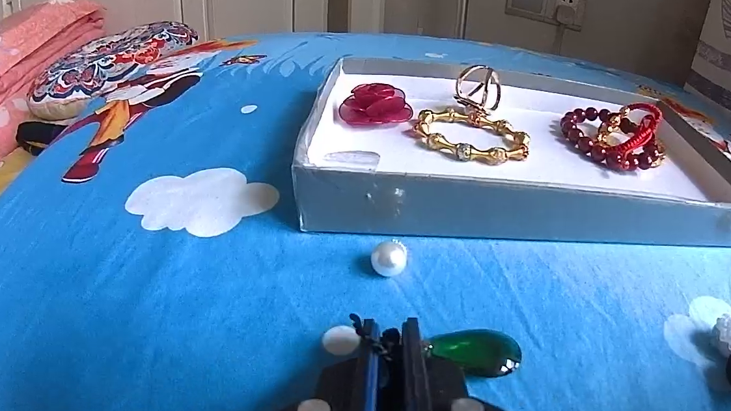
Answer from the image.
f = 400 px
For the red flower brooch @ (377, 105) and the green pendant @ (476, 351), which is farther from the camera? The red flower brooch
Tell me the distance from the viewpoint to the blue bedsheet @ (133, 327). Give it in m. 0.127 m
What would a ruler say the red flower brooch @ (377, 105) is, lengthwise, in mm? 44 mm
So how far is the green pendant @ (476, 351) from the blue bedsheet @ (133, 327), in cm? 12.5 cm
